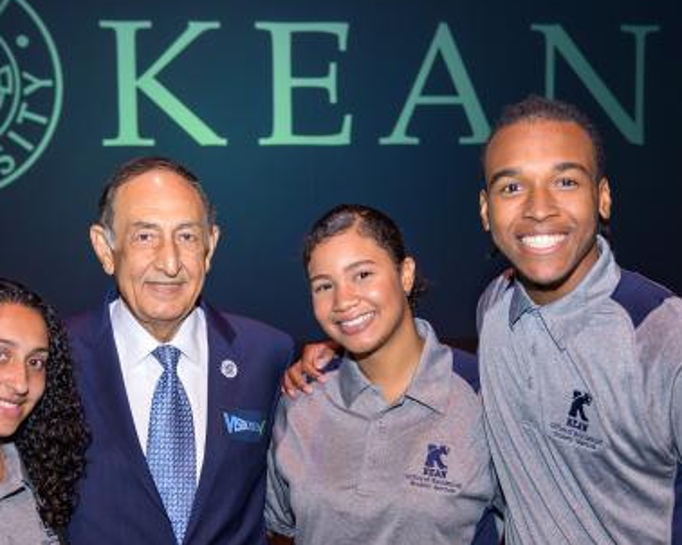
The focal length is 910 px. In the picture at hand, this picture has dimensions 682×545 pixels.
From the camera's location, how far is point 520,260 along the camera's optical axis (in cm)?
165

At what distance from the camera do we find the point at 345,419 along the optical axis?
1841 millimetres

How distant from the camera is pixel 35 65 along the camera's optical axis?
21.6 feet

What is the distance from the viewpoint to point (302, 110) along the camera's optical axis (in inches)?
274

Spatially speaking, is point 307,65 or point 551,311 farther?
point 307,65

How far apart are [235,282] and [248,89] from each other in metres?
1.45

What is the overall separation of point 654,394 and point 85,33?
6004 mm

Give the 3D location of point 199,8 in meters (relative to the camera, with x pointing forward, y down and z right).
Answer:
(6.79, -1.94, -1.05)

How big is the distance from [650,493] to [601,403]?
16 cm

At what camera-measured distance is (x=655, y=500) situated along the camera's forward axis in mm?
1508

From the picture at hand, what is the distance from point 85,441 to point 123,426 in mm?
81

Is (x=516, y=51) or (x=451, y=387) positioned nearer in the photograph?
(x=451, y=387)

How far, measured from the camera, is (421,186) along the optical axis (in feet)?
23.6

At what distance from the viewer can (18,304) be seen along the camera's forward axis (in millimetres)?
1688

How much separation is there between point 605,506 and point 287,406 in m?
0.72

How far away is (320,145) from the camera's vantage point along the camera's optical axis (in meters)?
7.00

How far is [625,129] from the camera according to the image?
24.8 feet

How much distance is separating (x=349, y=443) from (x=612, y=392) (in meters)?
0.54

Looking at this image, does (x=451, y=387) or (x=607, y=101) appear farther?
(x=607, y=101)

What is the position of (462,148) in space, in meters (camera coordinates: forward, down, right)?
(7.24, -0.95, 0.94)

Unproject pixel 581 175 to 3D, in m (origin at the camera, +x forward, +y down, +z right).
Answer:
(1.64, -0.17, 0.42)
